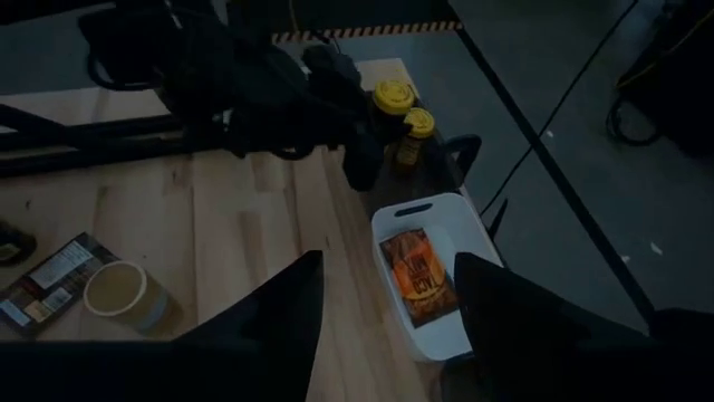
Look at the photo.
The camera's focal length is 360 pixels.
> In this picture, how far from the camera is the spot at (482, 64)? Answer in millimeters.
2289 millimeters
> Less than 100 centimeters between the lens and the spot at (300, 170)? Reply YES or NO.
YES
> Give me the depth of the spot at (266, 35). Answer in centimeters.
34.1 centimeters
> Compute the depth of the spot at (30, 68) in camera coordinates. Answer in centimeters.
186.2 centimeters
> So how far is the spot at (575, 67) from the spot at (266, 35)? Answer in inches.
103.7 inches
